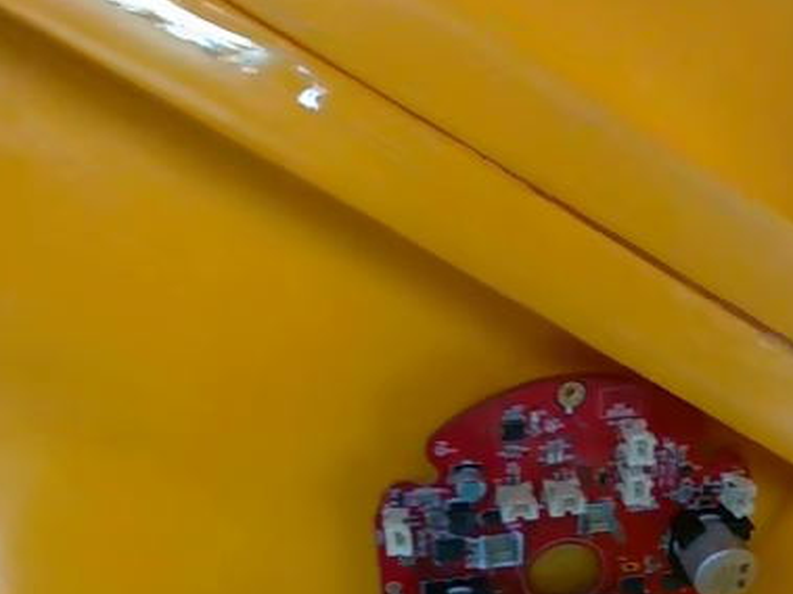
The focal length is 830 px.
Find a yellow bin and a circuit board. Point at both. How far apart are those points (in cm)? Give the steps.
Yellow bin: pixel (450, 147), depth ≈ 11.5 cm
Circuit board: pixel (618, 467), depth ≈ 19.0 cm
Offset in the image plane ≈ 6.4 cm
Depth offset = 19.0 - 11.5 = 7.5 cm
Distance = √(offset in the image plane² + depth offset²) = √(6.4² + 7.5²) = 9.9 cm
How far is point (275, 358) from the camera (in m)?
0.187
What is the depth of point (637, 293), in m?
0.124
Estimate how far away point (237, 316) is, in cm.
18.3
